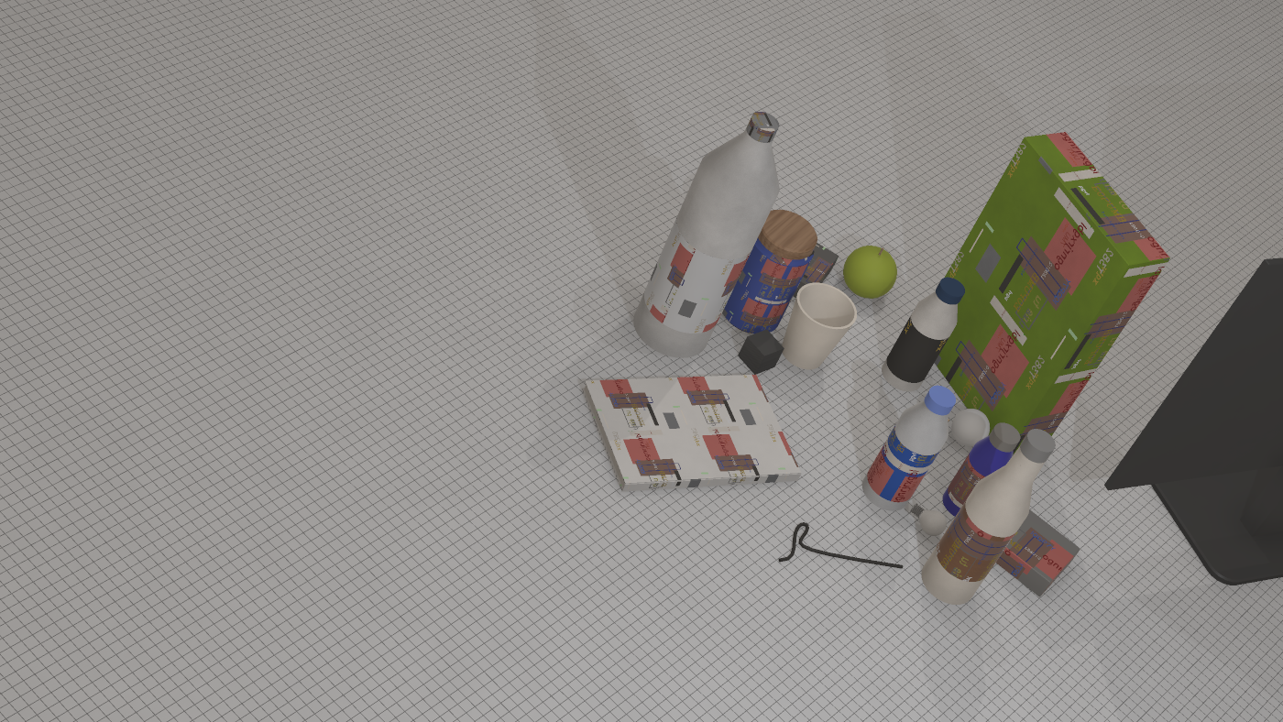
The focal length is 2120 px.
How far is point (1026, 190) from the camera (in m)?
2.301
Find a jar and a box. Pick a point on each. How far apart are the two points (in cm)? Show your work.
Jar: at (772, 272), depth ≈ 234.1 cm
Box: at (1045, 287), depth ≈ 230.0 cm
Difference in the image plane ≈ 29.4 cm
Depth difference = 234.1 − 230.0 = 4.1 cm
Straight-line distance = √(difference in the image plane² + depth difference²) = √(29.4² + 4.1²) = 29.7 cm
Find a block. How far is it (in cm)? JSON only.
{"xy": [761, 352], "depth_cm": 235.1}
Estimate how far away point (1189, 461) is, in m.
2.280
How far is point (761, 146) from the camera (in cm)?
217.2
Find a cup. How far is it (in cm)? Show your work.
Location: (816, 324)
Edges: (785, 357), (838, 291)
Apparent span = √((838 − 785)² + (357 − 291)²) = 85 px
Physical span ≈ 9.6 cm
Depth = focal length × physical span / apparent span = 2120 × 9.6 / 85 = 239.4 cm
